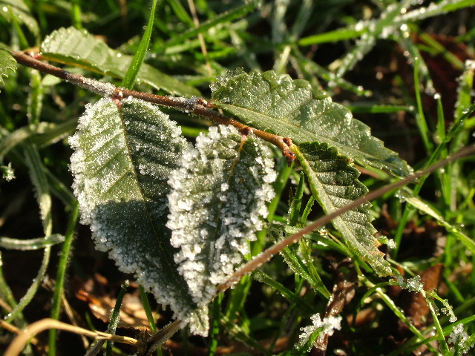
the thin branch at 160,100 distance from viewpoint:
12.9 cm
